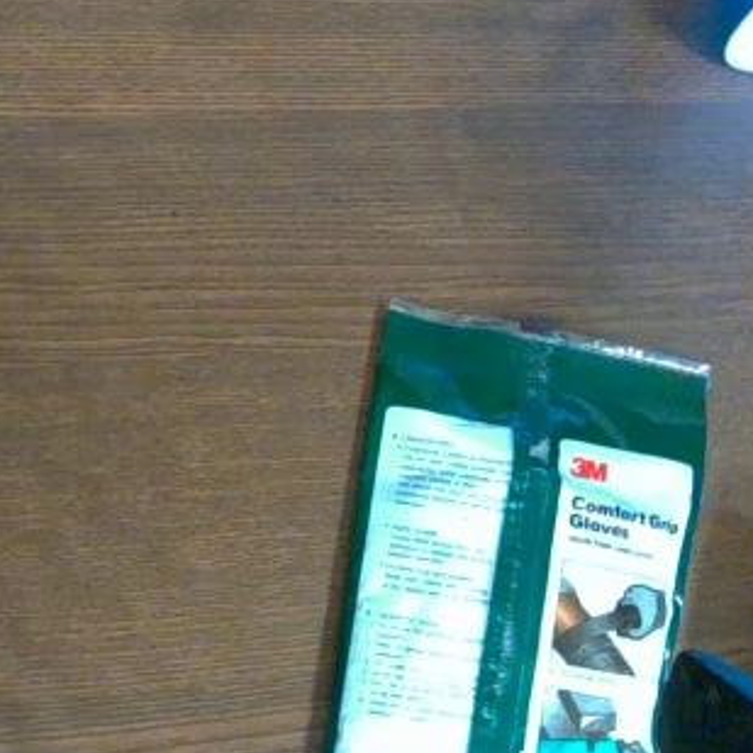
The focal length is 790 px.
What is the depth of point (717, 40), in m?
0.364
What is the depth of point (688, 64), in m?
0.361
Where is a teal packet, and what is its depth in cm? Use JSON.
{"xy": [534, 442], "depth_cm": 31.6}
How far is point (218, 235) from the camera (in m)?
0.330
